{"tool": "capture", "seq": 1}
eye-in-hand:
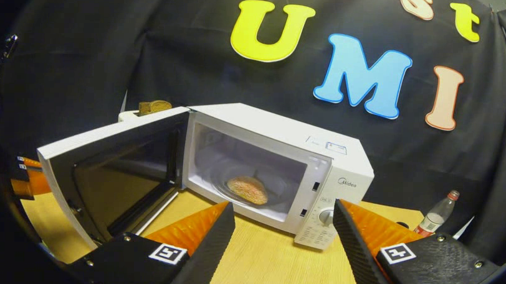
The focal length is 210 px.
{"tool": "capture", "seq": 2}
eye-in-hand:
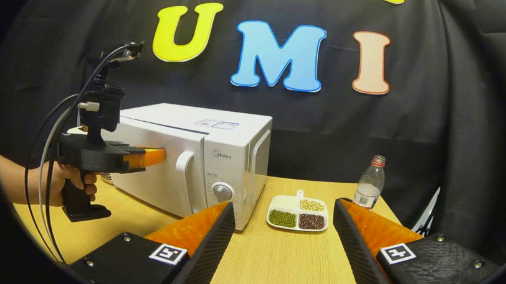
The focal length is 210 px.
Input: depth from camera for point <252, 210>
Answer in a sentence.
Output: It's about 47.3 cm away.
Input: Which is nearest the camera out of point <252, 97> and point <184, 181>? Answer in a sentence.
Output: It looks like point <184, 181> is nearer.
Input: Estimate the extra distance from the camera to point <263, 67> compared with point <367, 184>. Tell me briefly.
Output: 31.2 cm, approximately.
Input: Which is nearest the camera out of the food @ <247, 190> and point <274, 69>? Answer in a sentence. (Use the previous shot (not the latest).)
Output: It's the food @ <247, 190>.
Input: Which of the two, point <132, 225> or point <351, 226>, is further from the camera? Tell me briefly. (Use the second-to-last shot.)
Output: Point <132, 225>, I'd say.
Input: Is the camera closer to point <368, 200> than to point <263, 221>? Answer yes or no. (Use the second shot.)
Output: Yes
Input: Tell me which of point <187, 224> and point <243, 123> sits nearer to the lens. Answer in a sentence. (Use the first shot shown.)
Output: Point <187, 224> is closer to the camera.
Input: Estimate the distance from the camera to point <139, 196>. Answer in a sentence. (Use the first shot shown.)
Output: I'd say 34.0 cm.
